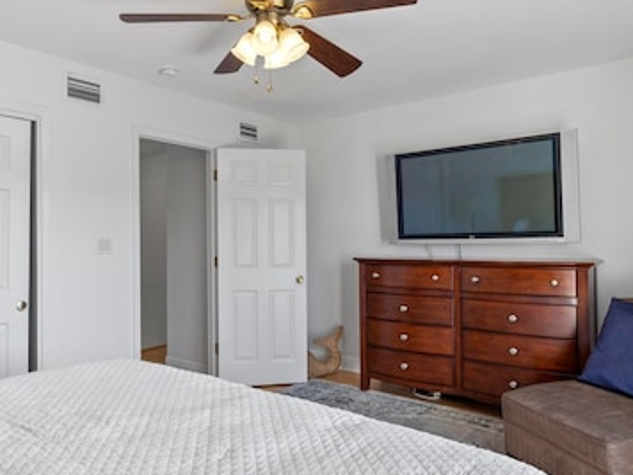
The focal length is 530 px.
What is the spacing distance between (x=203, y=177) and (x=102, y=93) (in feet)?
4.31

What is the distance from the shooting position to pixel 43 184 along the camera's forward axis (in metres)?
3.01

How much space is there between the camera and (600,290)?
143 inches

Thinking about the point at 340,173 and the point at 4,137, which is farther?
the point at 340,173

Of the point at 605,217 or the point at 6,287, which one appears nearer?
the point at 6,287

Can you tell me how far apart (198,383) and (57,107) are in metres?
2.13

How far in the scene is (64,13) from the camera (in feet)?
8.23

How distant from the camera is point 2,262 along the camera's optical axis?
2.86 metres

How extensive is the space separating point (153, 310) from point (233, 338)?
1931 millimetres

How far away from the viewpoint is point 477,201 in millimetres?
3862

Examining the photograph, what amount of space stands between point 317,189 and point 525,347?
2.30 meters

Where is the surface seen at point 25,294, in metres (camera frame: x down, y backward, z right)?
(0.33, -2.97, -1.70)

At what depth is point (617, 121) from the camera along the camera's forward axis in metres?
3.55

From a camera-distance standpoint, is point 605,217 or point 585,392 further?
point 605,217

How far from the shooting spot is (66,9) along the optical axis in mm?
2473

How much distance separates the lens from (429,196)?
4103mm

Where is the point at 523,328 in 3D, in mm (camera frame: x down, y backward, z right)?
(554, -3384, 1257)

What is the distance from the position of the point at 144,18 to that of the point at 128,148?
5.46 ft

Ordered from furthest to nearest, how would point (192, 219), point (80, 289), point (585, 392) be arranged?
point (192, 219) → point (80, 289) → point (585, 392)

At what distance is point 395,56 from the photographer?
327 centimetres

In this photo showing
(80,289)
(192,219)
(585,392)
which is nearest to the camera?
(585,392)

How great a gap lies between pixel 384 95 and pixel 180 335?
8.95ft

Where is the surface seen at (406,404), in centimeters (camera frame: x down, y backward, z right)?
(115, -374, 60)
